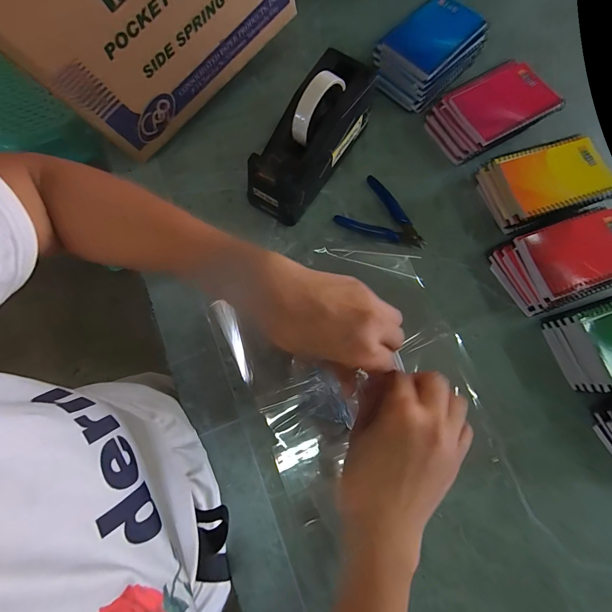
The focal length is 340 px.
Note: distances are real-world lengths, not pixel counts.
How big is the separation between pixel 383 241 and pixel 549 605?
454mm

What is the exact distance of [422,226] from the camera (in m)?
0.477

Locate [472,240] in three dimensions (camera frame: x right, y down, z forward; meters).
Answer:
(0.233, -0.092, 0.470)

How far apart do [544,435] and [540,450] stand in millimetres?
19

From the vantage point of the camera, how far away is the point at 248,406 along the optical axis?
408 mm

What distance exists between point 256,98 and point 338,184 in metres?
0.200

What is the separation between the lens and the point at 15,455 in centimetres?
16.3

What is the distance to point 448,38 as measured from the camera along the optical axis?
1.582 feet

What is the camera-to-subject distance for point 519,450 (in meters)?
0.404

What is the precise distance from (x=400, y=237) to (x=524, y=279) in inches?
6.36

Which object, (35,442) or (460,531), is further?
(460,531)

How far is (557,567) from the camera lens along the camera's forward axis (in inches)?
14.72

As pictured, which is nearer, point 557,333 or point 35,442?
point 35,442

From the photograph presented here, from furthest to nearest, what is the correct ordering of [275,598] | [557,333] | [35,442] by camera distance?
[557,333]
[275,598]
[35,442]

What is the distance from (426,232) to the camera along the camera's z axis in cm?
47.4

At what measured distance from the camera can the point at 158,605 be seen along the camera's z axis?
0.596ft

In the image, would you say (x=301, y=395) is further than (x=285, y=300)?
Yes

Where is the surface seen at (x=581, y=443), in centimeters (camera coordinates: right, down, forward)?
(33.4, 16.7, 40.8)

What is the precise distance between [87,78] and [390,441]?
45.7 centimetres

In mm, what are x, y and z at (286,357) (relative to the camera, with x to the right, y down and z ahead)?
(-25, 64, 417)

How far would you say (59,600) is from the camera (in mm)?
156

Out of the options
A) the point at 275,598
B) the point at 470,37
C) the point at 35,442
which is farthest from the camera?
the point at 470,37

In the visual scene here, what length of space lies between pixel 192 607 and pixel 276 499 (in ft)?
0.631
